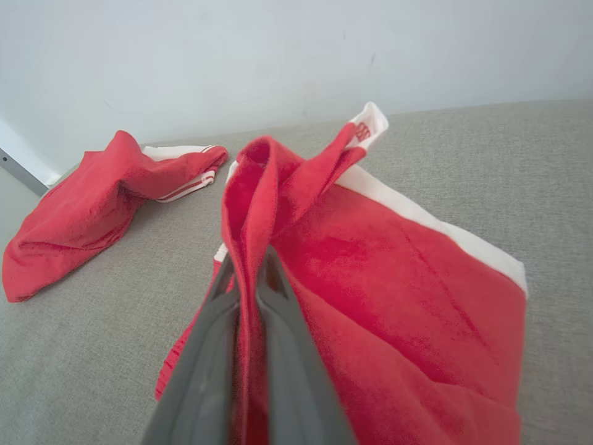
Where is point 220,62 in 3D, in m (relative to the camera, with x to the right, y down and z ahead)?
(-0.129, -0.273, 0.524)

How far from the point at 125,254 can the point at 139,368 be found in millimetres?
132

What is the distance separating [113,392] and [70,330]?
0.311 ft

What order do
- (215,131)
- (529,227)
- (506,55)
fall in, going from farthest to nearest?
(215,131), (506,55), (529,227)

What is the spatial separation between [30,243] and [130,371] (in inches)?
7.79

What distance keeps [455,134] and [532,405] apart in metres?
0.223

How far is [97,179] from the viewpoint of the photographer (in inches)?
11.31

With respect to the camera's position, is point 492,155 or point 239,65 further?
point 239,65

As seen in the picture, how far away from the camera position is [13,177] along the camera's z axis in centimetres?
95.4

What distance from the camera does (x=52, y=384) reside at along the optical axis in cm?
22.2

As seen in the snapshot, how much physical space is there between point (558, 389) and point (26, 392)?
374 millimetres

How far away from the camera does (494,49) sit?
39.9cm

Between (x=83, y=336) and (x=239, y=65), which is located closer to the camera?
(x=83, y=336)

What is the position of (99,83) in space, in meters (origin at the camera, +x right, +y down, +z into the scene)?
(-0.436, -0.311, 0.647)

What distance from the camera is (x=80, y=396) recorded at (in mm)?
208

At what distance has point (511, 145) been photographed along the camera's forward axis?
257mm

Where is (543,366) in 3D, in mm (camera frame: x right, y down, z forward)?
(118, 69, 147)

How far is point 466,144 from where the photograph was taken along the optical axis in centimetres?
27.3

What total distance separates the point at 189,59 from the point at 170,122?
173 mm

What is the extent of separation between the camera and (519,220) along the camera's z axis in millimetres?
204

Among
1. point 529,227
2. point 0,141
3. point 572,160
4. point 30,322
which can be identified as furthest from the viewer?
point 0,141

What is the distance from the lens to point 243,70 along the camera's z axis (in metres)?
0.523

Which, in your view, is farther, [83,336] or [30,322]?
[30,322]
